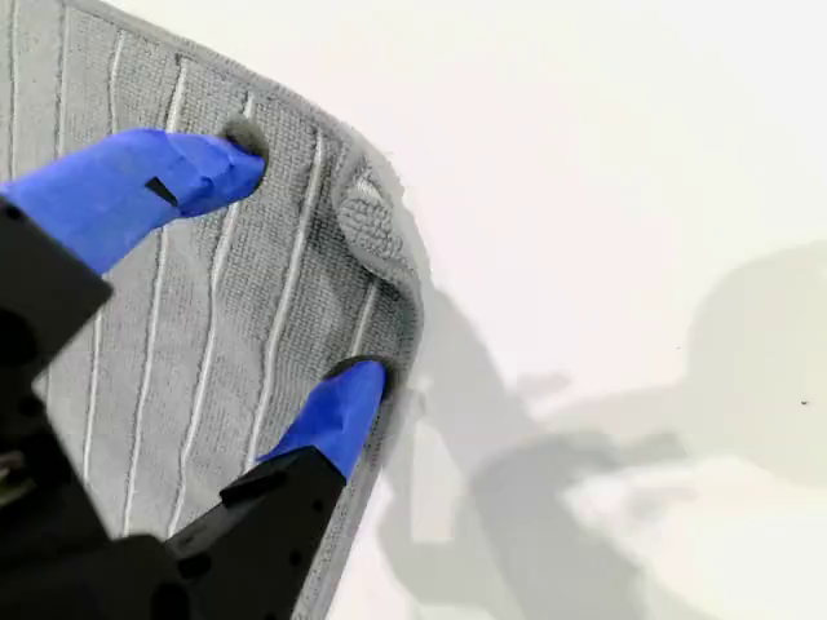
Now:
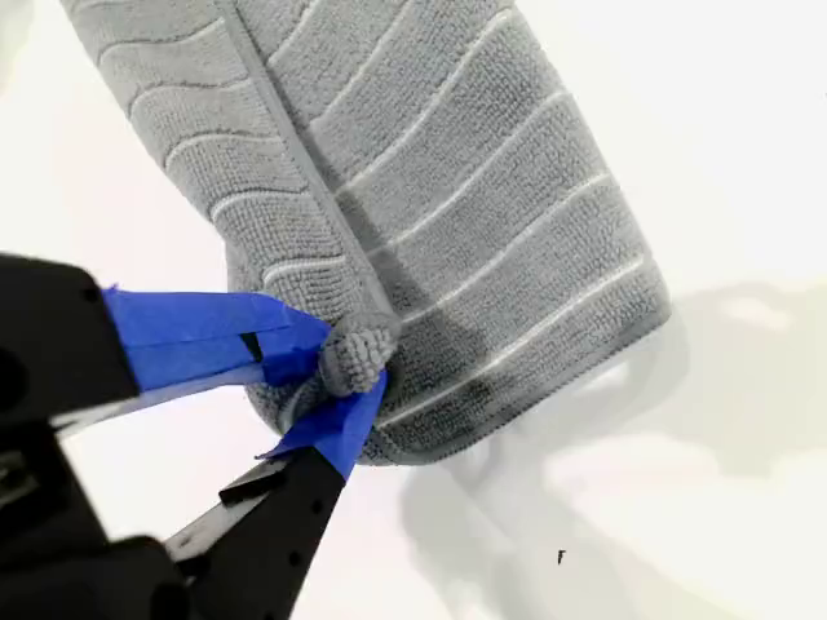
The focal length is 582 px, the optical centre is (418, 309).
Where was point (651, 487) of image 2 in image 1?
out of view
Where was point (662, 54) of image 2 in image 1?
[653, 386]
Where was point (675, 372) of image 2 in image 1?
out of view
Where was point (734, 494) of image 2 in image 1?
out of view
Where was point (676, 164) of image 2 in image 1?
[713, 505]
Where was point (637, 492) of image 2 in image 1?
out of view
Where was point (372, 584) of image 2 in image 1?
out of view
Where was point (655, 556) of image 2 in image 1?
out of view
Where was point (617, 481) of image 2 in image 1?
out of view
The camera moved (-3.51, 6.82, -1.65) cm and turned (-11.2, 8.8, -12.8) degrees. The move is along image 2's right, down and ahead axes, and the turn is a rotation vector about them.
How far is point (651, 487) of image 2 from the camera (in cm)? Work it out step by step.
Same point in image 1: out of view, so can't triangulate
Estimated depth: about 16.8 cm
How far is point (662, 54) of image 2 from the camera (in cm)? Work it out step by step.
Same point in image 1: (653, 386)
Lens distortion: small
With the camera's turn undone = (653, 386) rotated by (11.2, -8.8, 12.8) degrees = (543, 309)
Shift in y = 309 - 54 = 255 px
Pixels from centre = 309 - 309 = 0 px
Depth = (focal length * move down - pixels from centre * move ahead) / shift = (582 * 6.82 - 0 * (-1.65)) / 255 = (3969.24 - 0) / 255 = 3969.24 / 255 = 15.6 cm
